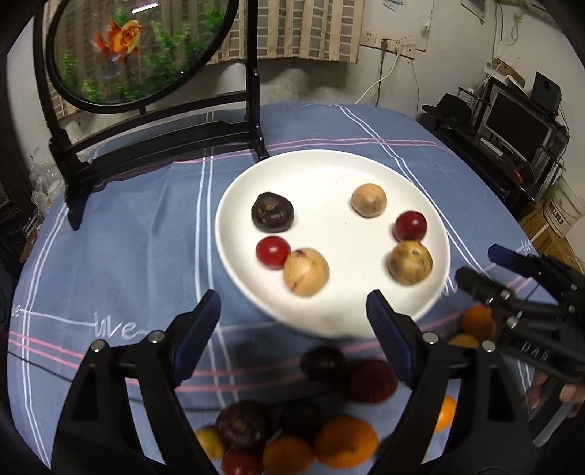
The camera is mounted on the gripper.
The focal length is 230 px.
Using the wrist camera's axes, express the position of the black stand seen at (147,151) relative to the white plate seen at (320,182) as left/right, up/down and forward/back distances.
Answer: 0.269 m to the left; 0.063 m up; 0.003 m back
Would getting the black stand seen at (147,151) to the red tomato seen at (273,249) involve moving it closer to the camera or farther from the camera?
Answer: closer
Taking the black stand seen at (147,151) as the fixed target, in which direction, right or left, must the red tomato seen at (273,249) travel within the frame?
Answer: left
